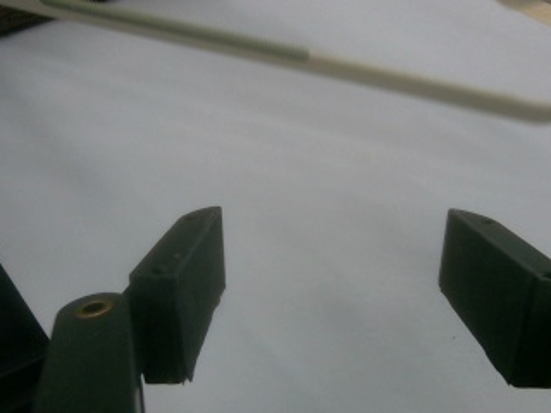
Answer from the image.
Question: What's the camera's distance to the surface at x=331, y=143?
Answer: 27.0 centimetres

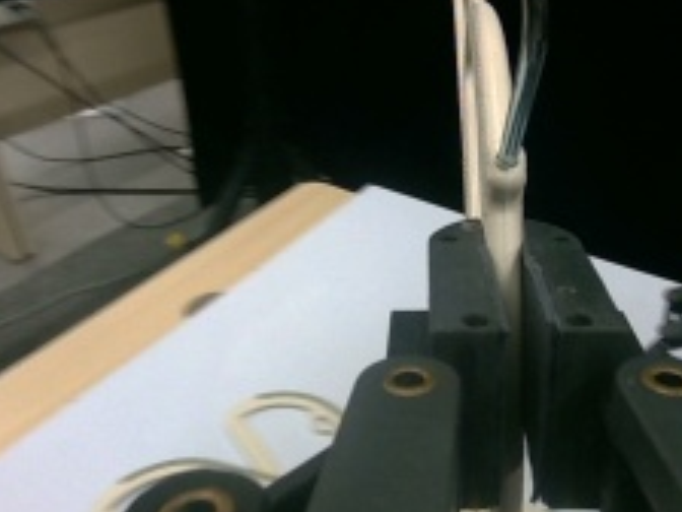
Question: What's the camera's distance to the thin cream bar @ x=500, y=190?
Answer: 10.4 centimetres

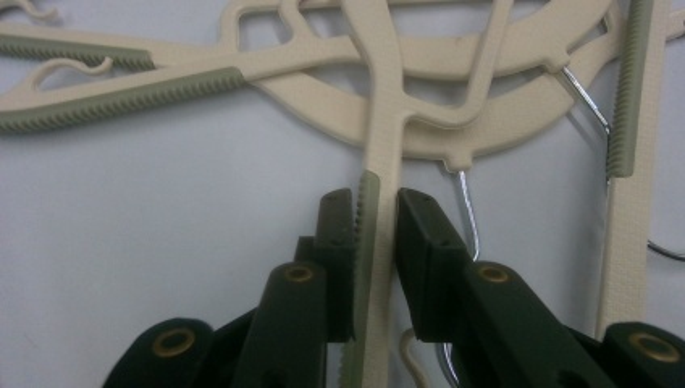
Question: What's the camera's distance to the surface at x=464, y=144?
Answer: 11.8 centimetres

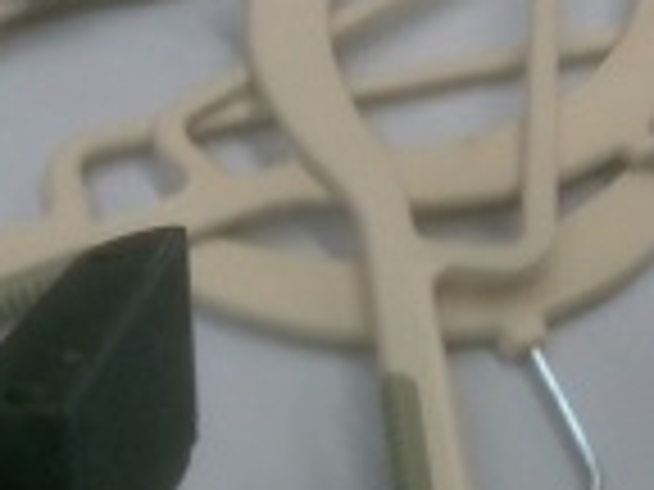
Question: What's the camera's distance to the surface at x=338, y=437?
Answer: 17.4 centimetres

